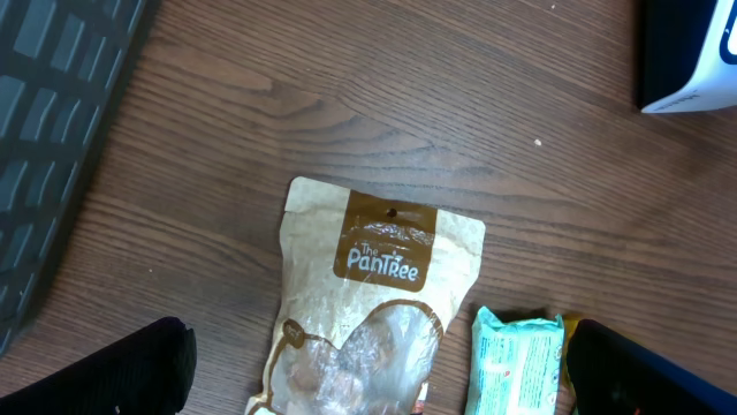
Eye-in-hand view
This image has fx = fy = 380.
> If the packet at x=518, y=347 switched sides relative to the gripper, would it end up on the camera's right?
no
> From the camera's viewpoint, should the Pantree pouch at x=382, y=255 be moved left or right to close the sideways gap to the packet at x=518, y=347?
right
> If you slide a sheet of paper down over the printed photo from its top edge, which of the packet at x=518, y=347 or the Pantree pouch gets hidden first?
the Pantree pouch
